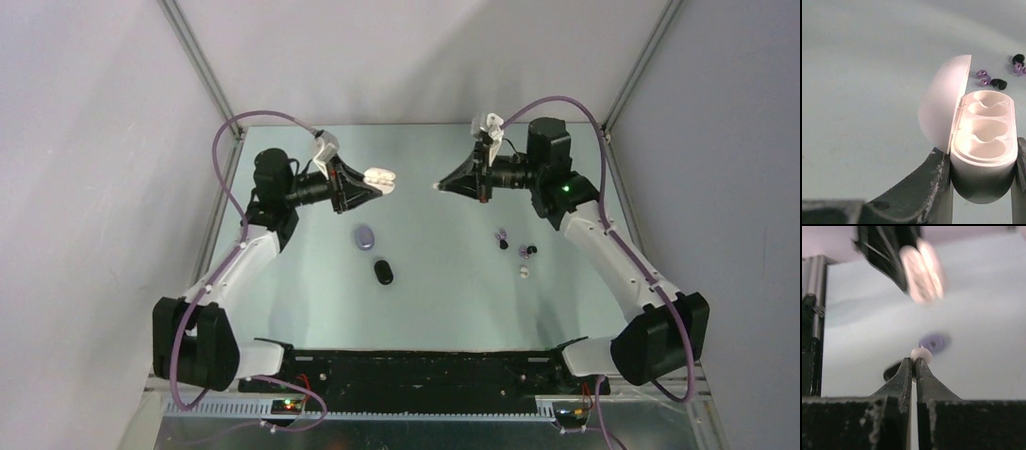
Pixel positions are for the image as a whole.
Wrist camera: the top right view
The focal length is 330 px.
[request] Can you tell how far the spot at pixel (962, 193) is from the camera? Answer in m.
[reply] Looks like 0.117 meters.
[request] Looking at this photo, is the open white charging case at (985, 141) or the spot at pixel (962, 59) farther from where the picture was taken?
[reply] The spot at pixel (962, 59) is the more distant one.
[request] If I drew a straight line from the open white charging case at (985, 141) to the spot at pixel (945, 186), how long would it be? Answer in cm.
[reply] Estimated: 2.9 centimeters.
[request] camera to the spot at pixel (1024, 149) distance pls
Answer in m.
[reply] It's 0.119 meters away.
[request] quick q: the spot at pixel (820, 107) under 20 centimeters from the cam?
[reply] no
